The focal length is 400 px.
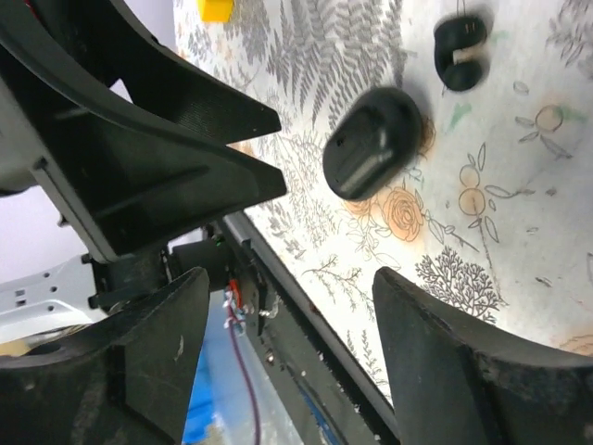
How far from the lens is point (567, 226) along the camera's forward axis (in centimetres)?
12.8

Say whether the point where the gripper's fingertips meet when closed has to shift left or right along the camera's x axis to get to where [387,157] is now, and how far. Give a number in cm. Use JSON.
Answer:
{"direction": "right", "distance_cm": 4.1}

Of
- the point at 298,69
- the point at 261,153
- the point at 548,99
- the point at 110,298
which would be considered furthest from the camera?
the point at 110,298

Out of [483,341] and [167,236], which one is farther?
[167,236]

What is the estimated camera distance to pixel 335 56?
0.23 m

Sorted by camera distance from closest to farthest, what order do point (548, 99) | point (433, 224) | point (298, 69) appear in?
point (548, 99)
point (433, 224)
point (298, 69)

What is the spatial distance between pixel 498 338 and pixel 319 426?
287 mm

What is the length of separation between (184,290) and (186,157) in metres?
0.06

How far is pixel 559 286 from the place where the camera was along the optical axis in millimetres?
133

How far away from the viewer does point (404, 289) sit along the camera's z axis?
4.54 inches

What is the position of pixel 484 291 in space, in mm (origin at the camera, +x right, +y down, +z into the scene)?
(76, 28, 161)

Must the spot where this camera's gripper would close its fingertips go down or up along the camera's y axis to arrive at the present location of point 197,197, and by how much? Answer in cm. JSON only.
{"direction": "up", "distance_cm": 3.0}

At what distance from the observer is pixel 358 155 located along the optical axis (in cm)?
18.2

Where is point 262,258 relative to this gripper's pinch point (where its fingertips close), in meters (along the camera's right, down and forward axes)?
(-0.032, 0.016, 0.255)

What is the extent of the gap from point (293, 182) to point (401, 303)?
0.661 feet

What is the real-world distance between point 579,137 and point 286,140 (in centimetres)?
20.6

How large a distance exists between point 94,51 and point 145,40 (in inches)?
0.99

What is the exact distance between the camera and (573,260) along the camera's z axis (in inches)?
5.04

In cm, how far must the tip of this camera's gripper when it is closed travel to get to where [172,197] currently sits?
6.2

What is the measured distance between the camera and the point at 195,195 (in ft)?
0.56

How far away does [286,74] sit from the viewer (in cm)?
28.3

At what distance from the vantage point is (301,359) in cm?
34.3

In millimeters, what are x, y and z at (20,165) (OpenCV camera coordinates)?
(-121, -25, 174)

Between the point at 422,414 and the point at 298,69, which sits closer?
the point at 422,414

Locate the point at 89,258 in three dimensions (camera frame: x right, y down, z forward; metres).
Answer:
(-0.210, 0.036, 0.401)

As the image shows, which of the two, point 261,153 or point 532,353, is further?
point 261,153

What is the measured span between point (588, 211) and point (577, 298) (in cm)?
2.9
